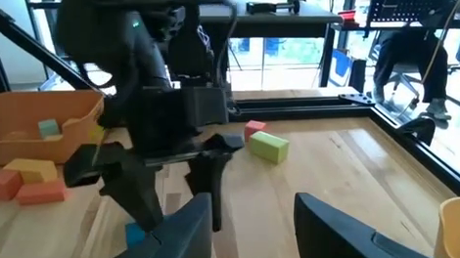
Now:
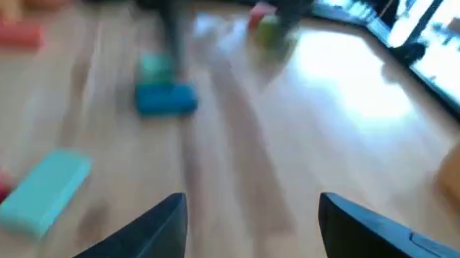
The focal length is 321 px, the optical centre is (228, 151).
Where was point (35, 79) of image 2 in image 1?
[55, 228]
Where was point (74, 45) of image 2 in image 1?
[91, 191]
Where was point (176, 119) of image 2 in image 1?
hidden
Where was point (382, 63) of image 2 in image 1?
[386, 147]
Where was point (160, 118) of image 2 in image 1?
hidden
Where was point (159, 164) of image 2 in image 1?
out of view
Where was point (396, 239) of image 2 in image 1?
on the gripper
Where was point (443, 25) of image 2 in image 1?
out of view
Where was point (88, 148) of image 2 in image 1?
out of view
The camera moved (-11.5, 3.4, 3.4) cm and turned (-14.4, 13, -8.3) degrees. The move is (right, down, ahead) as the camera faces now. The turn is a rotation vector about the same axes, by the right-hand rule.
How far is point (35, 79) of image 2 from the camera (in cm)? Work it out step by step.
Same point in image 1: (55, 228)
Lens distortion: small
Corrected for the turn = (55, 228) rotated by (14.4, -13, 8.3) degrees = (-54, 117)
Shift in x = -54 − 35 = -89 px
Pixels from centre = -54 − 228 = -282 px
Depth = (focal length × move right − pixels from centre × move ahead) ÷ shift = (321 × (-11.5) − (-282) × 3.4) ÷ (-89) = (-3691.5 − (-958.8)) ÷ (-89) = -2732.7 ÷ (-89) = 30.7 cm
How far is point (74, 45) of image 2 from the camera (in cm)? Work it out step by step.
Same point in image 1: (91, 191)
Lens distortion: small
Corrected for the turn = (91, 191) rotated by (14.4, -13, 8.3) degrees = (-7, 81)
Shift in x = -7 − 74 = -81 px
Pixels from centre = -7 − 228 = -235 px
Depth = (focal length × move right − pixels from centre × move ahead) ÷ shift = (321 × (-11.5) − (-235) × 3.4) ÷ (-81) = (-3691.5 − (-799)) ÷ (-81) = -2892.5 ÷ (-81) = 35.7 cm
